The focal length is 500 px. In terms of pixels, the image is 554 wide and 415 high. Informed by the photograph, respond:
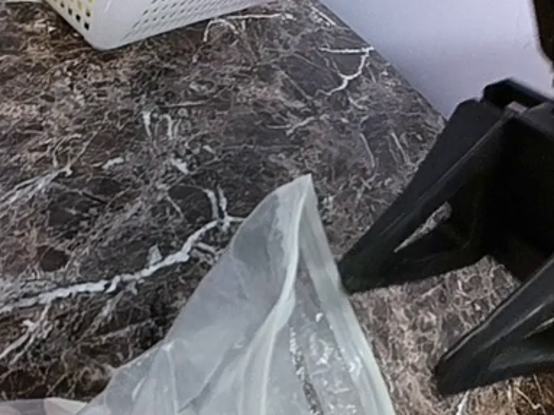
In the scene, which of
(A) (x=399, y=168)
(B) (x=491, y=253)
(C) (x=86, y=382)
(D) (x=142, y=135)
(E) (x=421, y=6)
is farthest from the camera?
(E) (x=421, y=6)

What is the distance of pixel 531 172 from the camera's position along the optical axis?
15.9 centimetres

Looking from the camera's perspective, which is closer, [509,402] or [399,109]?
[509,402]

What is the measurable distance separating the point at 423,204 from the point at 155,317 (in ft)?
0.530

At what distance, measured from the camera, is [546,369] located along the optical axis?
5.20 inches

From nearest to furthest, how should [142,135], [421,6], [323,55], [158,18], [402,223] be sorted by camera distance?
[402,223] → [142,135] → [158,18] → [323,55] → [421,6]

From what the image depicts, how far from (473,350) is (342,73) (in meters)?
0.445

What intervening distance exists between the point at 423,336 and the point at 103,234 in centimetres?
23.5

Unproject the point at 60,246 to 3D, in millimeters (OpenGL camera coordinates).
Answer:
(-115, -20, -246)

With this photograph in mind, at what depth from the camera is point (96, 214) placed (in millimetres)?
269

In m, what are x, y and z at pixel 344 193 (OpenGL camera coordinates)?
(0.055, 0.012, -0.398)

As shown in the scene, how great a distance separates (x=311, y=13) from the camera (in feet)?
1.900

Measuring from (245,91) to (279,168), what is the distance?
3.26 inches

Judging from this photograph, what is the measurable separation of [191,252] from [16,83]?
0.164 m

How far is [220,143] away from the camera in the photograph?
1.170 ft

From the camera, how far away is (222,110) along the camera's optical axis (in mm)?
380

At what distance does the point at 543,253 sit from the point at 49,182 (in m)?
0.252

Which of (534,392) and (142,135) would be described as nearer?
(142,135)

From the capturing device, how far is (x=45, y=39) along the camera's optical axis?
329mm

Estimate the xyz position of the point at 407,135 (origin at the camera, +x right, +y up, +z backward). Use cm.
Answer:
(13.8, 7.7, -51.3)

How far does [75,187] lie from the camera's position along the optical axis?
0.894 ft

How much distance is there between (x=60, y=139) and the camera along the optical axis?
28.6 centimetres
